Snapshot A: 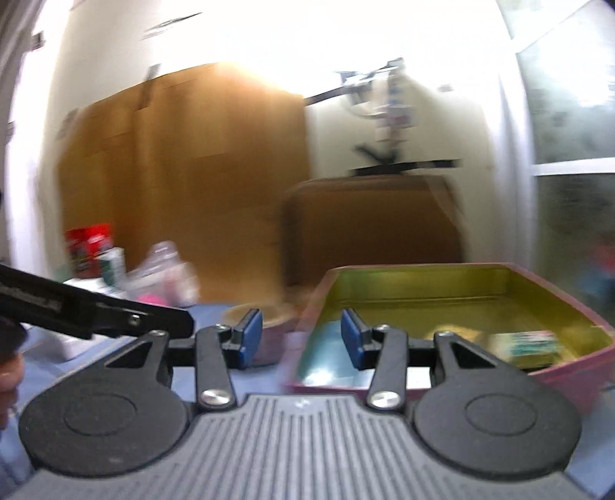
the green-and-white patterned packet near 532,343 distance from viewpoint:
0.217 metres.
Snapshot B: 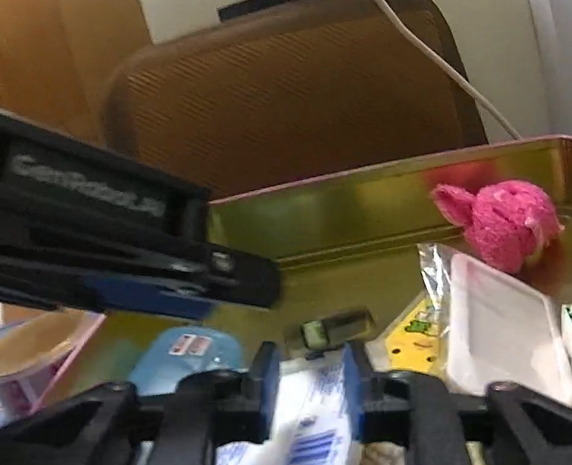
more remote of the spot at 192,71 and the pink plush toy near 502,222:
The spot at 192,71.
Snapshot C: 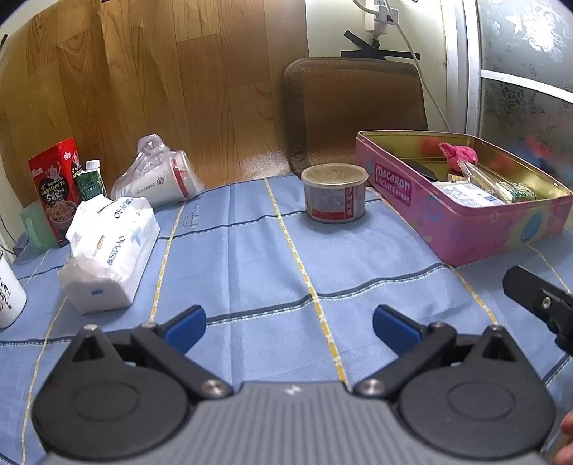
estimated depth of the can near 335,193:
0.305 metres.
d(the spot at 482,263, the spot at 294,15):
0.542 metres.
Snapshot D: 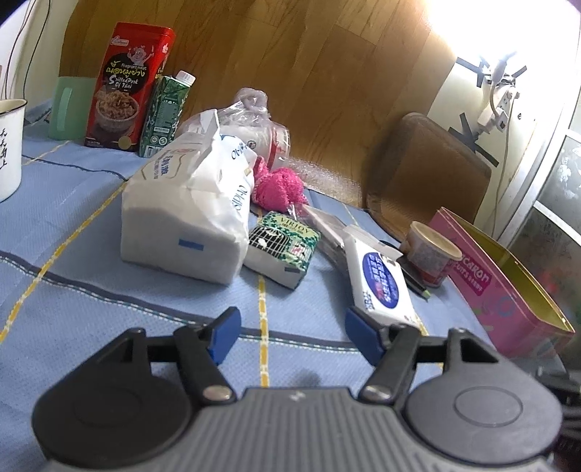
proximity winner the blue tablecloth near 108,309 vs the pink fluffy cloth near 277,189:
The blue tablecloth.
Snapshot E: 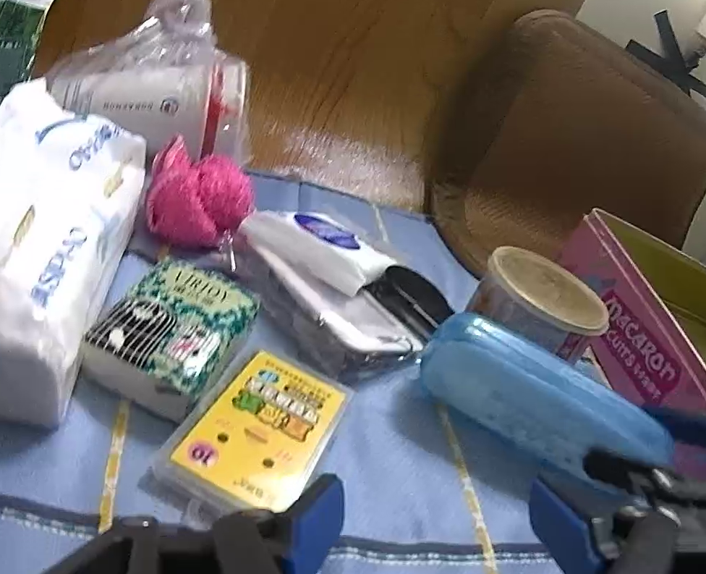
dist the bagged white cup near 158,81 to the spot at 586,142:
0.407 metres.
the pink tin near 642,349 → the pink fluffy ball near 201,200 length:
0.298 metres.
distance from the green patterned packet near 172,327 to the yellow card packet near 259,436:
0.058 metres.
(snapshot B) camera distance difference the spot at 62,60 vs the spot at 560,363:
0.272 metres.
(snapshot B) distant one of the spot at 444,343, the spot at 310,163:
The spot at 310,163.
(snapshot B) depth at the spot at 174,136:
0.443 metres.
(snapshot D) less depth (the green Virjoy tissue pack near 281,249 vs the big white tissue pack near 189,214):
The big white tissue pack.
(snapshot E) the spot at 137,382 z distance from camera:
0.196 metres.
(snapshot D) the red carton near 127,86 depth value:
0.256 metres.
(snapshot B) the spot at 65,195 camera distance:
0.086 metres.
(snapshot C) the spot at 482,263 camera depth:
0.238 metres.
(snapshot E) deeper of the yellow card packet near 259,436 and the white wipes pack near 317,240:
The white wipes pack.
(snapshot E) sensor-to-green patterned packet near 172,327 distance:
0.214 metres.
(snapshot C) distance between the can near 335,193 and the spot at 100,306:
0.294 metres.
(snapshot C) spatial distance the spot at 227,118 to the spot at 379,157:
0.311 metres.
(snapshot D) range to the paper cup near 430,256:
0.306 metres.
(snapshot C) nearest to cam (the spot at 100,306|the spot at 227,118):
The spot at 100,306.
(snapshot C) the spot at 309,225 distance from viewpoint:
0.329 metres.
